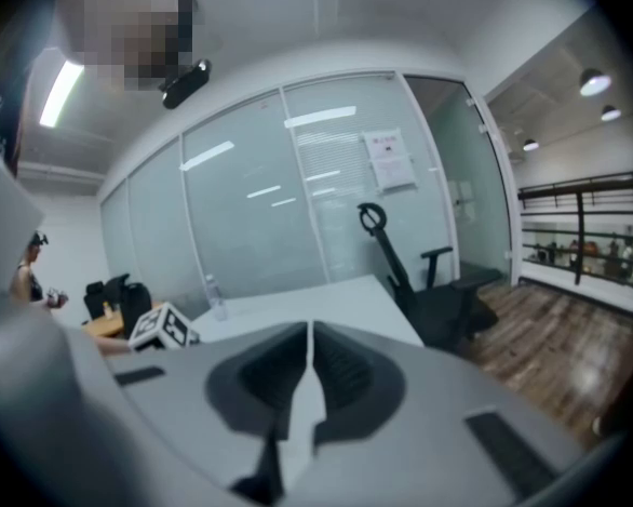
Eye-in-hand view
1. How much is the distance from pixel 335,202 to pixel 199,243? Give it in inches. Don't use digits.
Forty-eight inches.
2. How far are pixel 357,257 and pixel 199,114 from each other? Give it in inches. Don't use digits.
Eighty-one inches.
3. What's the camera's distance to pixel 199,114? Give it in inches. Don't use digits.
Forty-three inches.
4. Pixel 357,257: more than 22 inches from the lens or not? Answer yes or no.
Yes.
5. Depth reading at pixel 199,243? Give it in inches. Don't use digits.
Forty-nine inches.
